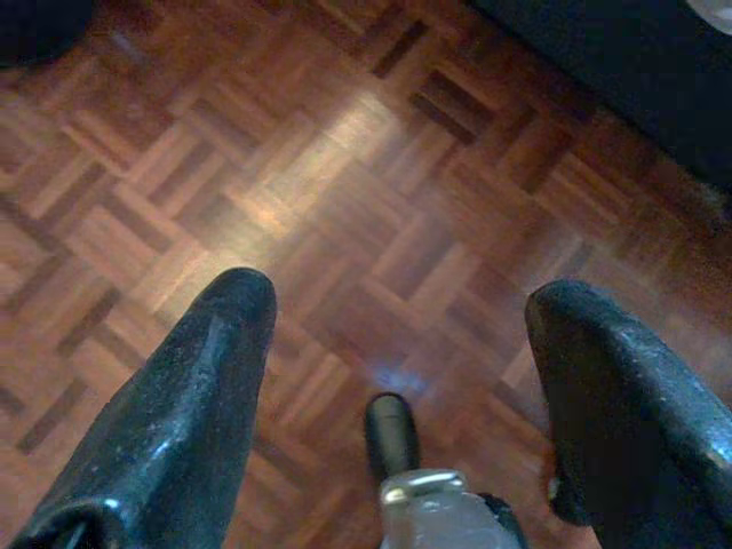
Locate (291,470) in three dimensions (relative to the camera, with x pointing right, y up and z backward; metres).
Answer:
(-0.106, -0.285, -0.660)

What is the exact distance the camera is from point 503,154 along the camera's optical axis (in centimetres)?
74.6

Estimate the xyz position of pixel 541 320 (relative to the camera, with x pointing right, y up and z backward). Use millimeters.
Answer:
(37, -10, -97)

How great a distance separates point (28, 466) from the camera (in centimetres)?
65.6

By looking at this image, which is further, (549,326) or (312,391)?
(312,391)

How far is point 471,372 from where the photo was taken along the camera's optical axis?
2.263ft

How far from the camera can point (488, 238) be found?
721 millimetres

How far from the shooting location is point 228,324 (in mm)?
73

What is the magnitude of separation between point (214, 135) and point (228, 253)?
19.7 cm

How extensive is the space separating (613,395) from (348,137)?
0.711 meters

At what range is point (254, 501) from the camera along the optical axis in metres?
0.653

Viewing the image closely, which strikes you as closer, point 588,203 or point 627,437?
point 627,437

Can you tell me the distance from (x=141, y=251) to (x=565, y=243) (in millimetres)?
662

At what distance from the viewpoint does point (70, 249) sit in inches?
27.69

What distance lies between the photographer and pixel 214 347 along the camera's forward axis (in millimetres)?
68

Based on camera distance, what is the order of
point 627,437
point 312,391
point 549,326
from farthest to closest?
point 312,391 > point 549,326 > point 627,437

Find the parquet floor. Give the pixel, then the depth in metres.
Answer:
(287, 172), 0.726 metres

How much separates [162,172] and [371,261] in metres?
0.359
